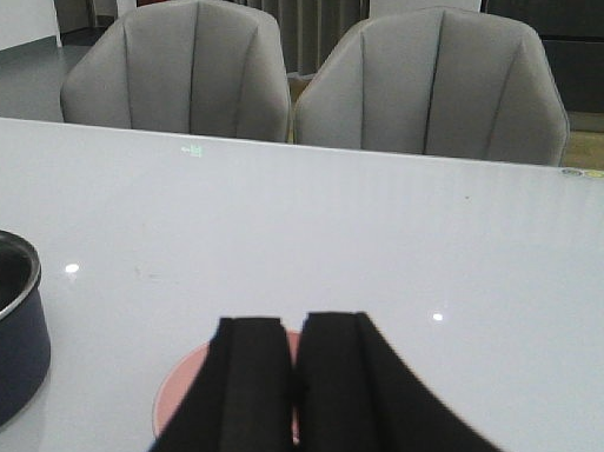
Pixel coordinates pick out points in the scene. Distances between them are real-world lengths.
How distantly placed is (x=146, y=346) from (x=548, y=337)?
13.57 inches

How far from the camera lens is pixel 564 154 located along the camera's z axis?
98.7cm

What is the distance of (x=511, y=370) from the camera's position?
480 mm

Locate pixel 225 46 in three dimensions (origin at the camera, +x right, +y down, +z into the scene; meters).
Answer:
(-0.159, -0.372, 1.185)

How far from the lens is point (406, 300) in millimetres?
558

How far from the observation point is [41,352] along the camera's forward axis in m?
0.426

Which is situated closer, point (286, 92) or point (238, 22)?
point (286, 92)

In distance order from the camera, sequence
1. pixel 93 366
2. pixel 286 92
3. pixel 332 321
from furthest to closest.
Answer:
pixel 286 92 → pixel 93 366 → pixel 332 321

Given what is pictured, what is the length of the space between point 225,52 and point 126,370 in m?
0.860

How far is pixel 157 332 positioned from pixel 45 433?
0.124m

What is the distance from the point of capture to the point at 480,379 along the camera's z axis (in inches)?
18.48

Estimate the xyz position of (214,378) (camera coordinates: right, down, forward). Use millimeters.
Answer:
(-14, 24, 94)

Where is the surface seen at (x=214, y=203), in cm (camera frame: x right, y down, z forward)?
(-11.1, -2.9, 73.6)

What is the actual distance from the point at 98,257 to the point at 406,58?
756 mm

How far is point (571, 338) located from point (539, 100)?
0.596 m

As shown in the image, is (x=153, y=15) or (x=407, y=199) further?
(x=153, y=15)

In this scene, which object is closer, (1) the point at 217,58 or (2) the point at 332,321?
(2) the point at 332,321

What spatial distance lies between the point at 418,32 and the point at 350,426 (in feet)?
3.737

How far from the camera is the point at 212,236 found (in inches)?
26.00

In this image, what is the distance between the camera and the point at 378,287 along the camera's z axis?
0.577 metres

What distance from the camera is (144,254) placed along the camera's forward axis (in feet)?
2.042

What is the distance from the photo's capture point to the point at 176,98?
1242mm

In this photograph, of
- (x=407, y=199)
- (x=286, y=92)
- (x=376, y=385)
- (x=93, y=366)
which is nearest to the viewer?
(x=376, y=385)
